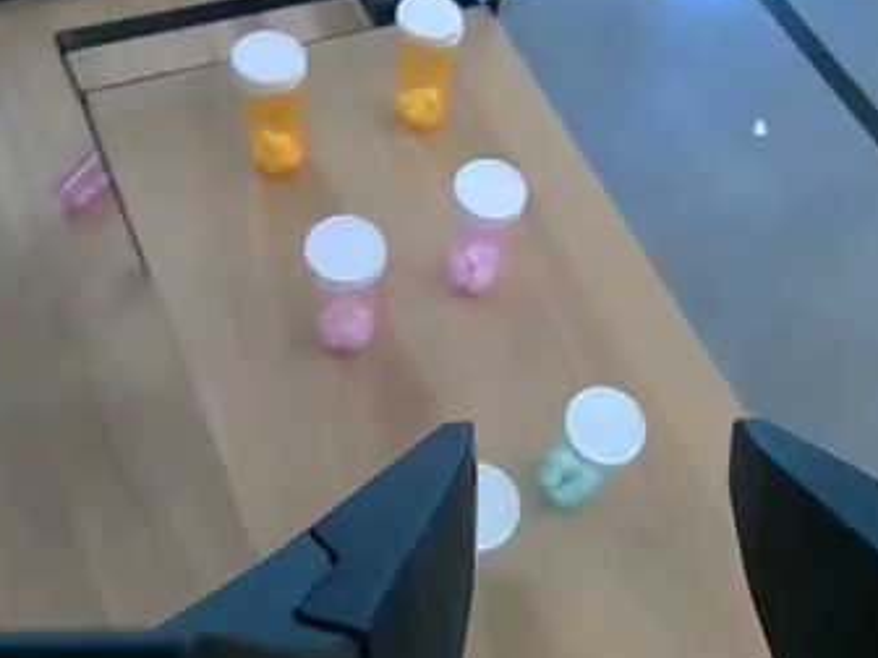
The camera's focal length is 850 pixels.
Q1. If only the right half of the picture were kept, would the cap located at (604, 413) be cropped out?
A1. no

Q2. If y coordinates were measured upward from the bottom edge of the photo, which of the cap located at (604, 413) or the translucent pink bottle located at (487, 189) would have the smaller y?
A2. the cap

Q3. In top-left-origin pixel coordinates, is the y of the translucent pink bottle located at (487, 189) minus the y of the cap located at (604, 413) negative or positive?
A3. negative

